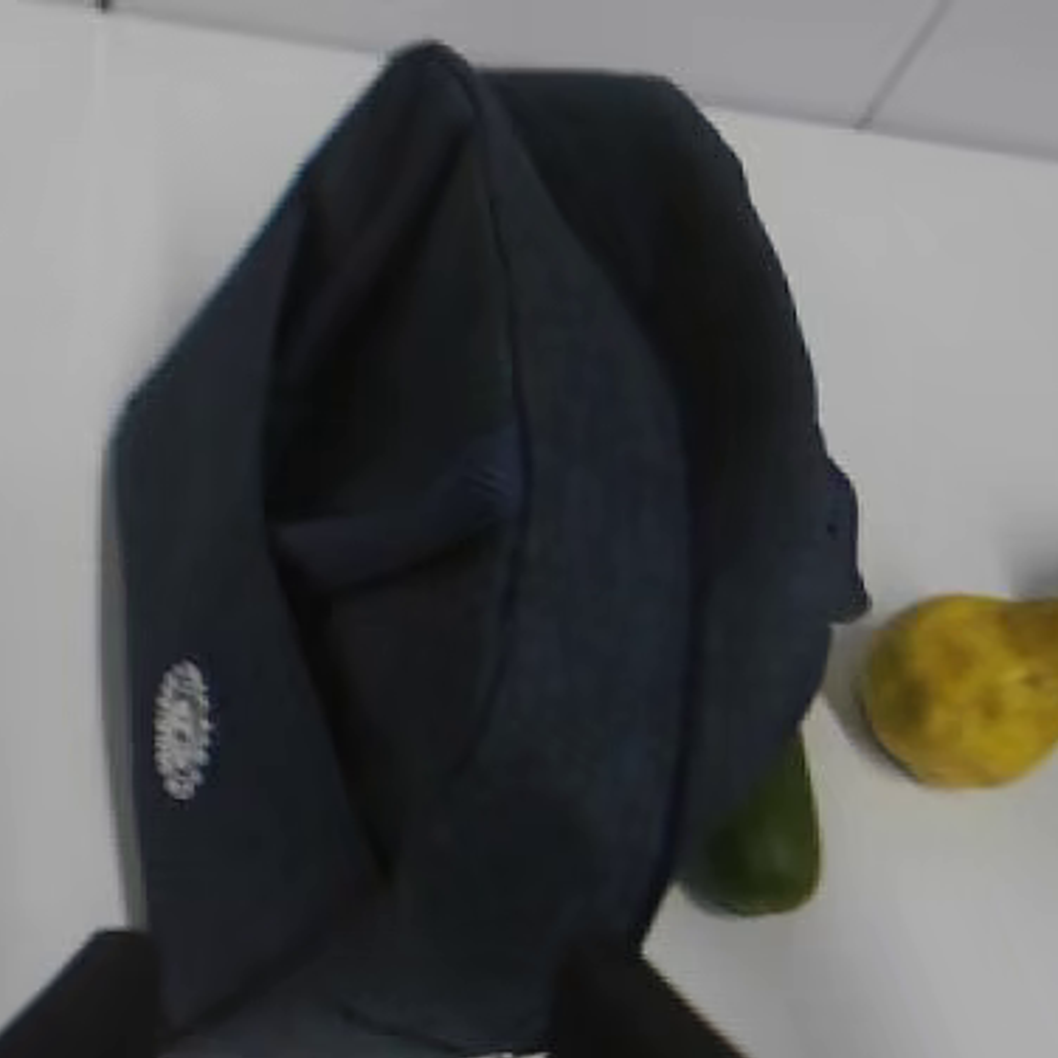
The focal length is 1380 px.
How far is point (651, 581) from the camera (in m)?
0.252
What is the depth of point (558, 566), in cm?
24.4
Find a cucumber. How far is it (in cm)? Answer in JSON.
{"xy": [755, 865], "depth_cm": 40.3}
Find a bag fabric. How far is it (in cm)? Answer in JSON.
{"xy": [491, 513], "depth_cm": 24.6}
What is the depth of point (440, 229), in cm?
29.4
